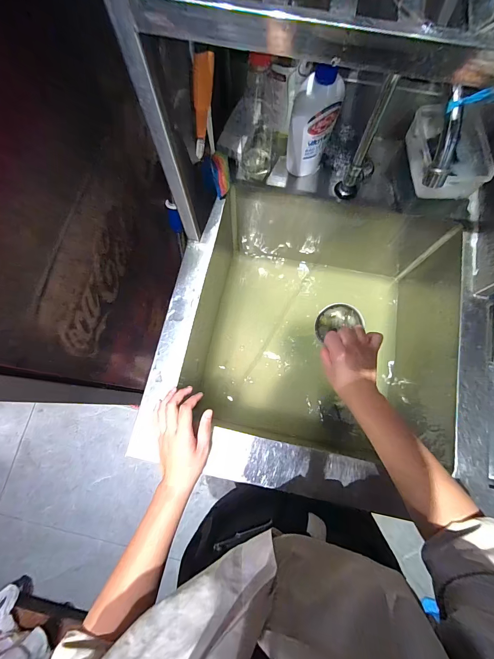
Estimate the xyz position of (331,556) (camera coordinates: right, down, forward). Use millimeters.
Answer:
(78, 212, 287)

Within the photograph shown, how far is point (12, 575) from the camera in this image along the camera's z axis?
115.4 cm

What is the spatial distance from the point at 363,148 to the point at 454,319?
0.333 metres

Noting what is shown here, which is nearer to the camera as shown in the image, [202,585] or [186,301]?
[202,585]

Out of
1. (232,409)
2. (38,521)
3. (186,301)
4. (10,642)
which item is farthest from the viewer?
(38,521)

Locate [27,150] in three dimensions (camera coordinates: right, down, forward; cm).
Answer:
(-23.5, -19.2, 32.9)

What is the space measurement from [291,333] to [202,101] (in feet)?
1.739

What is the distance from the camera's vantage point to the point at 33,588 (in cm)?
113.8

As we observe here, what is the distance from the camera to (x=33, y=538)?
47.49 inches

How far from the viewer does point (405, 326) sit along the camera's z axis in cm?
72.9

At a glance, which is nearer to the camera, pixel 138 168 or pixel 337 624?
pixel 337 624

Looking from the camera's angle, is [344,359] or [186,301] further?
[186,301]

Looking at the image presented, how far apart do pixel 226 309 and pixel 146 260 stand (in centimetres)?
22.8

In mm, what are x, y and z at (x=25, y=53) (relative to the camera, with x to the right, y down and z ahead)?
(-220, -274, 306)

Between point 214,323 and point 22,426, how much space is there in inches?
43.36

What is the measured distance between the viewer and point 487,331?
533mm

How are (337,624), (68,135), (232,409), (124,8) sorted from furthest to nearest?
(232,409) → (68,135) → (124,8) → (337,624)

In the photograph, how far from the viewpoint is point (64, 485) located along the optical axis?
1.246m

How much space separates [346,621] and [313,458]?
0.287 metres

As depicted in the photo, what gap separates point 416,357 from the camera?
2.136ft

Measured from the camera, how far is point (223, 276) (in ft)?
2.624

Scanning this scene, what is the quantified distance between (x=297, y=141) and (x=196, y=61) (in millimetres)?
217

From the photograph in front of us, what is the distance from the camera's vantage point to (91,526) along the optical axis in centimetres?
121.0
